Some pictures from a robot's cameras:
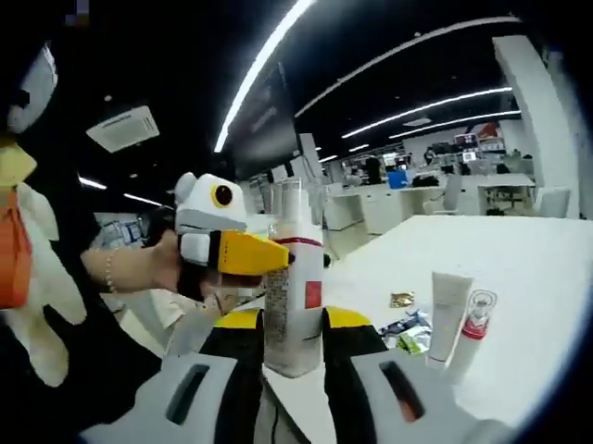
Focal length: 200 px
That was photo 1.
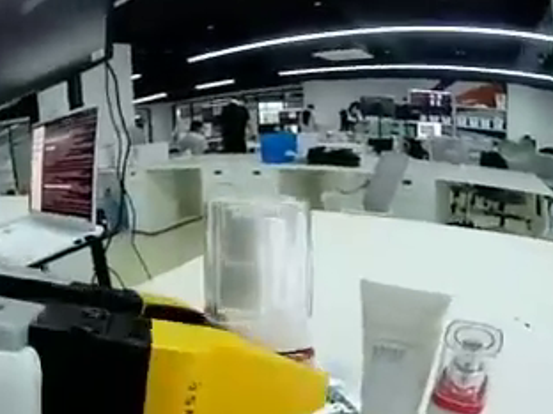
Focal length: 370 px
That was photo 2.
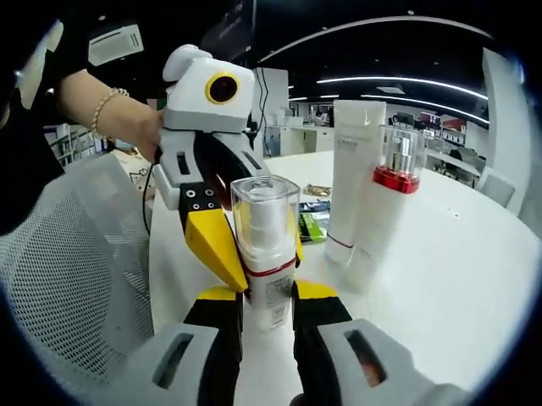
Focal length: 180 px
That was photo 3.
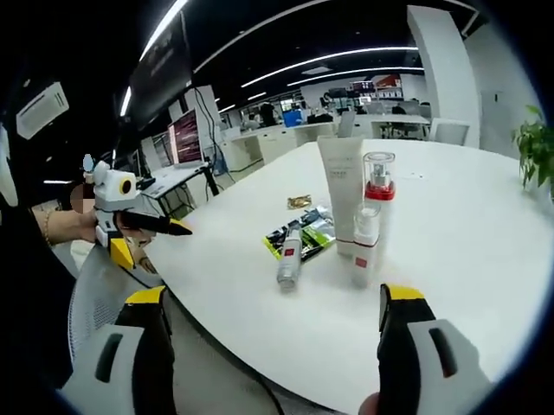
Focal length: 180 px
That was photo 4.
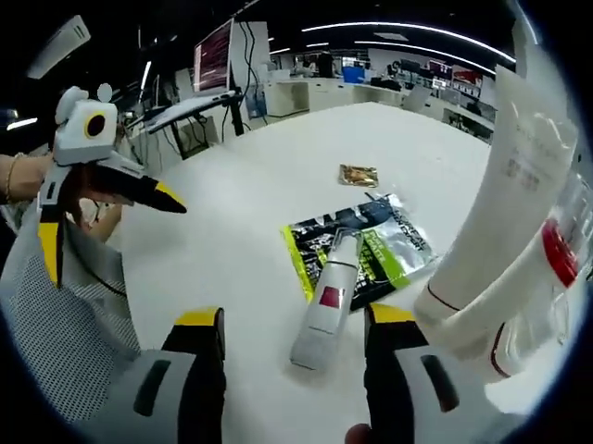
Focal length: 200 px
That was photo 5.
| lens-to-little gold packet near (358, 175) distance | 30.4 centimetres. |
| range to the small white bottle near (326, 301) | 12.9 centimetres. |
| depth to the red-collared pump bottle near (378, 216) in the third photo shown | 12.8 centimetres. |
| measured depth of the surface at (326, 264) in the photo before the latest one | 28.5 centimetres. |
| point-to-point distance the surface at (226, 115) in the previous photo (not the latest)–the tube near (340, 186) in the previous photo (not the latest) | 595.0 centimetres. |
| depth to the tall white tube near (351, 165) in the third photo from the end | 16.0 centimetres. |
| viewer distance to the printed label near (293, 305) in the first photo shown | 9.3 centimetres. |
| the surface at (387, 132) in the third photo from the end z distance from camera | 11.5 centimetres. |
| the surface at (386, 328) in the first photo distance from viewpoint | 35.0 centimetres. |
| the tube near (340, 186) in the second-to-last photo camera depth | 23.4 centimetres. |
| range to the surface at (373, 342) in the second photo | 23.9 centimetres. |
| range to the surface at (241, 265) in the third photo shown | 8.8 centimetres. |
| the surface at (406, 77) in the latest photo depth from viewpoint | 338.2 centimetres. |
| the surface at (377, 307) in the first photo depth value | 43.6 centimetres. |
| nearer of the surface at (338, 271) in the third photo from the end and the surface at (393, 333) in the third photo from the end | The surface at (393, 333) in the third photo from the end. |
